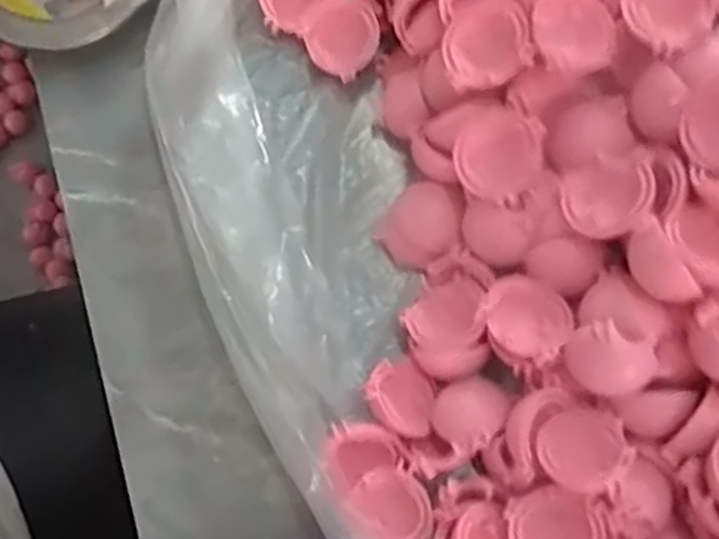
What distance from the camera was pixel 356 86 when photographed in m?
0.337

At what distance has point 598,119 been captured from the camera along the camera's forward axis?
0.933 ft

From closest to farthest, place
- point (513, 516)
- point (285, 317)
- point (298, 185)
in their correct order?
point (513, 516) → point (285, 317) → point (298, 185)

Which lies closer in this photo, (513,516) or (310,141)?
(513,516)

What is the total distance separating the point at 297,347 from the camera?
0.985 feet

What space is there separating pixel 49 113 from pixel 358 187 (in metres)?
0.131

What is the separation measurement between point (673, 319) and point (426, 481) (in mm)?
98

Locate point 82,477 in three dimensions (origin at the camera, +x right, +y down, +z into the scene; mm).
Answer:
(-242, 182, 709)

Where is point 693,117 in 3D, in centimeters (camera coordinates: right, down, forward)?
(10.4, -4.7, 26.3)

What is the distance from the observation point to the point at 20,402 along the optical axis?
73.1 centimetres

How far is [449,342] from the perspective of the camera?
292 millimetres

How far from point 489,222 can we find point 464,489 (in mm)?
93

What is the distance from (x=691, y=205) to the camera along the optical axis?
0.869 feet

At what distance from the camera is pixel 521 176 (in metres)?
0.286

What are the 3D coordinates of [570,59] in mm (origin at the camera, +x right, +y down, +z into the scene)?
(69, -69, 276)

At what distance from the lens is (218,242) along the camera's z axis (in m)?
0.298

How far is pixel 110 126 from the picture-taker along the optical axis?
339 millimetres

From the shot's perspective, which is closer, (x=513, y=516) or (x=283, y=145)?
(x=513, y=516)

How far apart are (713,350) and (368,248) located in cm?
13.2

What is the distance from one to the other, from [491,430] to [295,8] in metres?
0.185

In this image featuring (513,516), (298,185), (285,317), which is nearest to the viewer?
(513,516)

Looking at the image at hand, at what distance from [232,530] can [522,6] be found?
0.213 metres

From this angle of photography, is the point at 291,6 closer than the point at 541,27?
No
